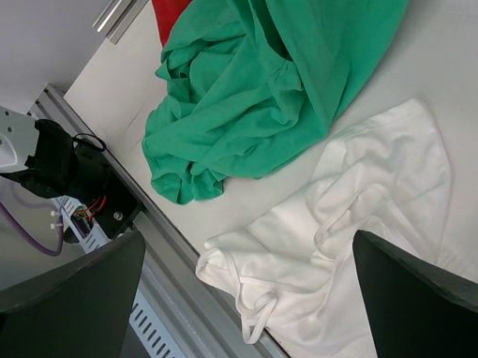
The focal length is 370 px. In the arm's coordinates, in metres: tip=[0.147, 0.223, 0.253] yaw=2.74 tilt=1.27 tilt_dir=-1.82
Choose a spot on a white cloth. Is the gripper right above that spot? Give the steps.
White cloth: pixel (381, 177)
Spot straight below the gripper: (353, 289)
Gap right in the image ≈ 0.033 m
Gap up in the image ≈ 0.113 m
Image right, in the arm's axes = (cos(yaw), sin(yaw)) = (cos(2.74), sin(2.74)) = (-0.920, 0.391)
Image up, in the arm's axes = (-sin(yaw), cos(yaw)) = (-0.391, -0.920)
Move = gap right × image right + gap up × image up = 0.033 × (-0.920, 0.391) + 0.113 × (-0.391, -0.920) = (-0.075, -0.091) m
Target = tip + move = (0.147, 0.223) + (-0.075, -0.091) = (0.072, 0.132) m
Distance to move = √((-0.075)² + (-0.091)²) = 0.118 m
Lined up (within 0.02 m)? 0.118 ≥ 0.02, so no
